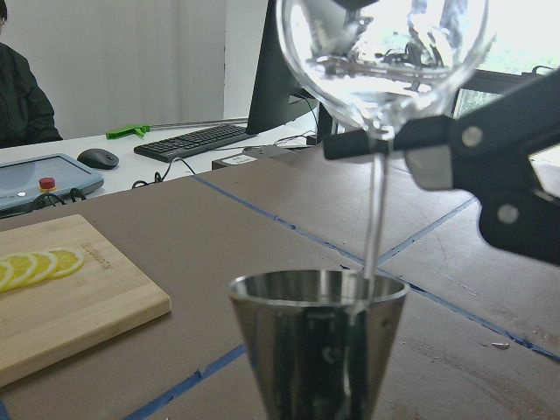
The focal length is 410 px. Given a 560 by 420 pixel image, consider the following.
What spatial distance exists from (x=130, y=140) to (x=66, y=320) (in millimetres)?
1014

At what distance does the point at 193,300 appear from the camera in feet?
1.415

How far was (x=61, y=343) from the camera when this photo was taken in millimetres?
340

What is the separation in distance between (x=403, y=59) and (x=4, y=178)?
983 millimetres

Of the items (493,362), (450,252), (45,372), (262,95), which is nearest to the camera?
(45,372)

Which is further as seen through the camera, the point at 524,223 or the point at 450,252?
the point at 450,252

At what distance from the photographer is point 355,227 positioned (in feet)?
2.036

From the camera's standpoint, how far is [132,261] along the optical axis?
0.491 metres

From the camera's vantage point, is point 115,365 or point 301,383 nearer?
point 301,383

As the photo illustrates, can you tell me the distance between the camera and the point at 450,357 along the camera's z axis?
38.6 centimetres

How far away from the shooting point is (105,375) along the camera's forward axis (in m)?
0.334

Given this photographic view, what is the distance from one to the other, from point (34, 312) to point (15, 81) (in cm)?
165.8

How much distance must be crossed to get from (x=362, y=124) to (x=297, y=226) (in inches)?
19.70

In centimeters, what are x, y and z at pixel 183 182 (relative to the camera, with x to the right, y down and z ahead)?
(-17.5, -5.4, 73.2)

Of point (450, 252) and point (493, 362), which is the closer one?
point (493, 362)

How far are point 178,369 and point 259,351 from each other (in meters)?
0.279

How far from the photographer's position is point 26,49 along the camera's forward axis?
2.140 m

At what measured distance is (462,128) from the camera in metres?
0.099

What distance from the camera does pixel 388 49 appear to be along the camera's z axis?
0.103 metres

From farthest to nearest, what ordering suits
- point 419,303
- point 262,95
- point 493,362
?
point 262,95
point 419,303
point 493,362

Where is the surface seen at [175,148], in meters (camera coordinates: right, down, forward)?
(-0.307, -0.187, 1.188)

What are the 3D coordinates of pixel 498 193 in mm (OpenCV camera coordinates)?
(52, -4, 97)
